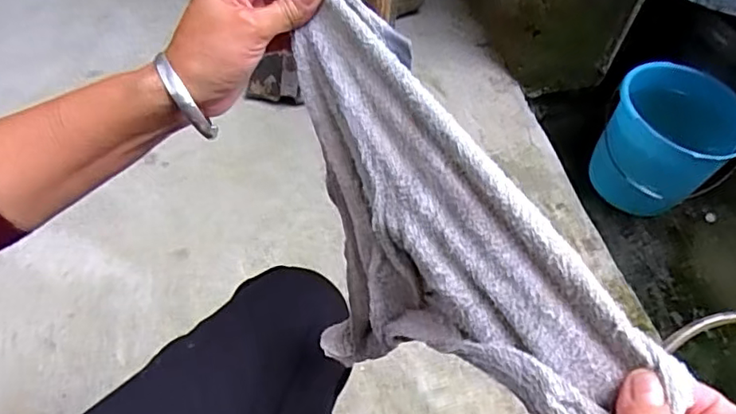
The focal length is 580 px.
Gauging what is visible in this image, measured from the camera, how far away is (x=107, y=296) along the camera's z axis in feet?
2.990

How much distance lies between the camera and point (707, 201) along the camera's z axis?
4.973ft

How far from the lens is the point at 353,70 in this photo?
1.128 ft

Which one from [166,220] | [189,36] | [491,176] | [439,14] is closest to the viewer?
[491,176]

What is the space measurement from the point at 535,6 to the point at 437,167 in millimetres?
1082

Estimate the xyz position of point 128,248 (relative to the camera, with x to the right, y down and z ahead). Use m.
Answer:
(-0.424, 0.074, 1.013)

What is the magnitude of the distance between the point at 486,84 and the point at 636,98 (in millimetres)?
346

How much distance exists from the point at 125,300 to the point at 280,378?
55.3cm

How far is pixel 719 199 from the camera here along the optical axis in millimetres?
1536

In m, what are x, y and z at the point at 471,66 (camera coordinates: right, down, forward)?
(0.248, -0.338, 1.401)

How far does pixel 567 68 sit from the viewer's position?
4.729ft

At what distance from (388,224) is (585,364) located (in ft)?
0.410

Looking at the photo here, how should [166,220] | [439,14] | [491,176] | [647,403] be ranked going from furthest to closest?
[439,14] > [166,220] > [491,176] > [647,403]

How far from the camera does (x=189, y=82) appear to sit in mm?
333

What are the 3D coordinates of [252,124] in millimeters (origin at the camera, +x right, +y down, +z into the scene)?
(-247, -175, 1223)

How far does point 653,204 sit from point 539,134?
32.3 centimetres

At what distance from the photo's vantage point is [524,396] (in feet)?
0.942

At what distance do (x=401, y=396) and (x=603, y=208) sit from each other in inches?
31.85

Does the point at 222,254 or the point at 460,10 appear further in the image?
the point at 460,10

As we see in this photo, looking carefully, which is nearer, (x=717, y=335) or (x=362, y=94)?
(x=362, y=94)

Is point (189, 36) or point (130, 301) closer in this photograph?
point (189, 36)

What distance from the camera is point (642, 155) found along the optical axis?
51.13 inches

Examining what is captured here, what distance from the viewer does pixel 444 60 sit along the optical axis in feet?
4.594
